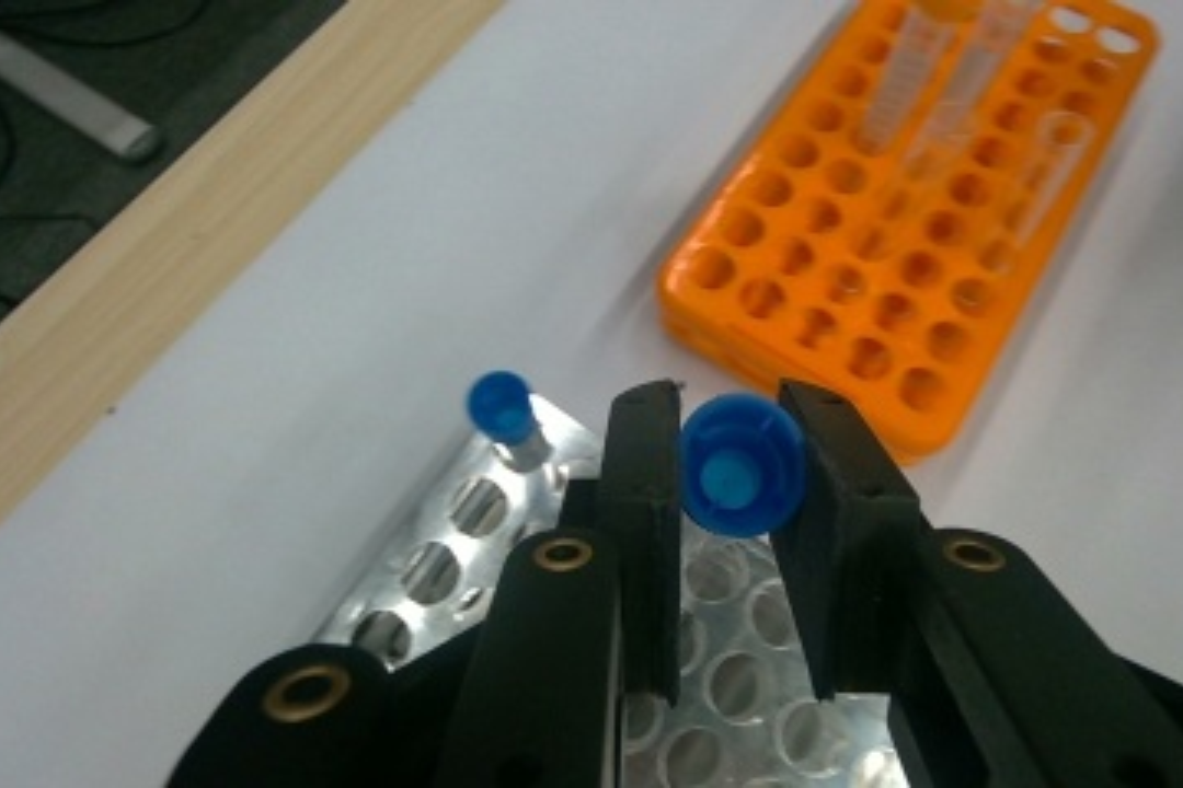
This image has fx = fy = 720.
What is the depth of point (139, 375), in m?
0.335
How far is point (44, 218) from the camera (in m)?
1.152
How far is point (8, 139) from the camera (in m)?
1.200
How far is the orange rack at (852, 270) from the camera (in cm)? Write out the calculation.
Actual span ≈ 12.3 cm
Edges: (780, 111), (1050, 254)
Apparent span = √((1050 − 780)² + (254 − 111)²) = 306 px
Distance from the camera = focal length × actual span / apparent span = 720 × 12.3 / 306 = 28.9 cm
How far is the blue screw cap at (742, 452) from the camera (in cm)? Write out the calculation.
Actual span ≈ 1.8 cm
Edges: (742, 395), (742, 536)
Apparent span = 536 − 395 = 141 px
Distance from the camera = focal length × actual span / apparent span = 720 × 1.8 / 141 = 9.2 cm
